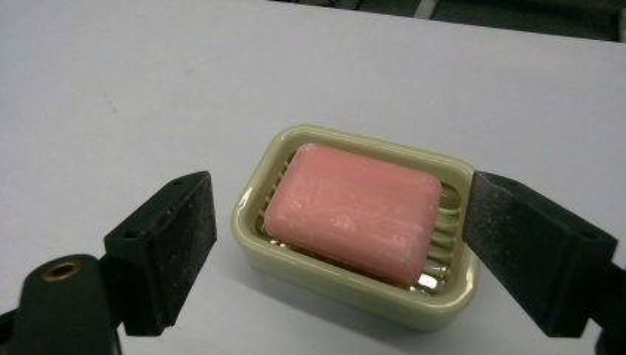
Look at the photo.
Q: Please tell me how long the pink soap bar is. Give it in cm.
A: Roughly 7.3 centimeters.
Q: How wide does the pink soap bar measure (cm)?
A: Roughly 5.2 centimeters.
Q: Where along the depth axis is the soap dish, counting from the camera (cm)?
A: Roughly 13.6 centimeters.
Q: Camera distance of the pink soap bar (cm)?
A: Roughly 14.7 centimeters.
